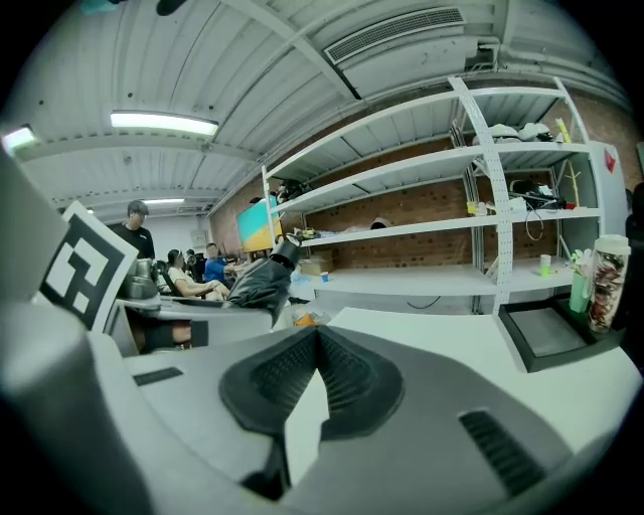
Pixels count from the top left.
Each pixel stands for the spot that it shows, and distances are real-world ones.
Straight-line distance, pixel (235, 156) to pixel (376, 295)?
300.9 centimetres.
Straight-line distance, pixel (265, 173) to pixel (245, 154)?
126.7 centimetres.
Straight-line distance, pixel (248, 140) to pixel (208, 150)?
79.8 centimetres.
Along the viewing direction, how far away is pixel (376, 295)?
166.5 centimetres.
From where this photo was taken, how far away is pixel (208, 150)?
148.1 centimetres.
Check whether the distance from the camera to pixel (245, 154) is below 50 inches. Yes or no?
No.
